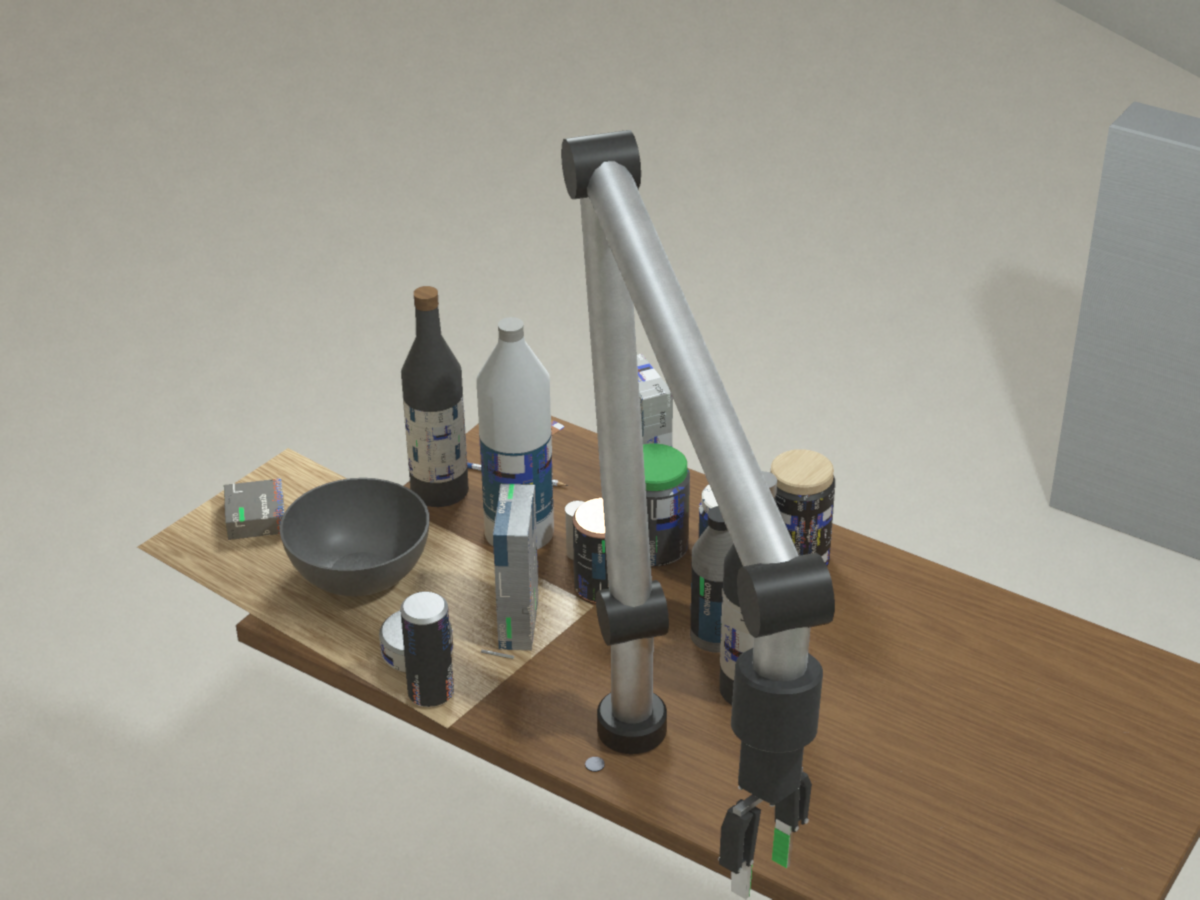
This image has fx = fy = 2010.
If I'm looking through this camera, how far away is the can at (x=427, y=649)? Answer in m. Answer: 2.22
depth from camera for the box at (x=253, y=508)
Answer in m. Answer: 2.53
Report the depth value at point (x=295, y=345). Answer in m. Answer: 4.46
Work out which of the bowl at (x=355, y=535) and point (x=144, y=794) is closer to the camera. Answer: bowl at (x=355, y=535)
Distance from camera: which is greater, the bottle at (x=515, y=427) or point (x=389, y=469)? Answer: point (x=389, y=469)
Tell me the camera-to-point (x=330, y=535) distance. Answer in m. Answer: 2.50
